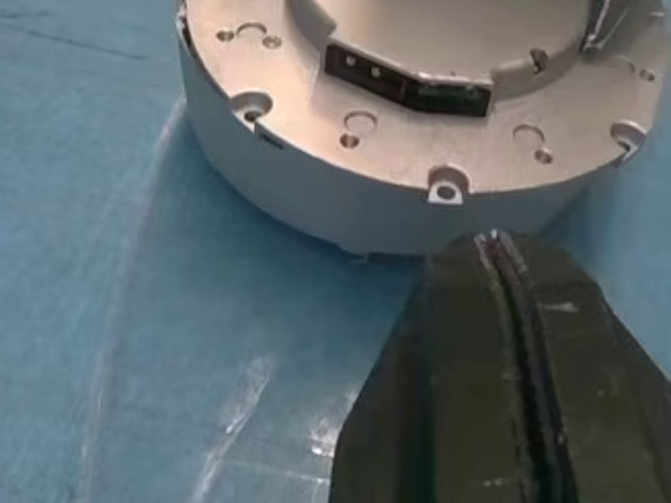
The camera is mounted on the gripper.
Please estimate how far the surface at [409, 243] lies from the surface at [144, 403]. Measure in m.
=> About 0.052 metres.
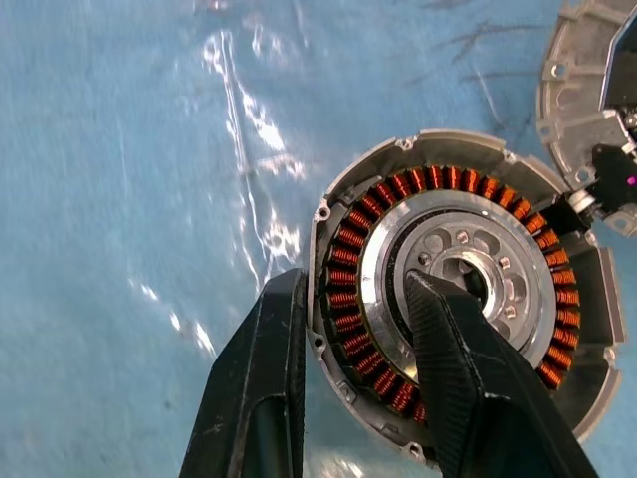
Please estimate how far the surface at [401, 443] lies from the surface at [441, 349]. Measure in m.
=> About 0.033 metres.
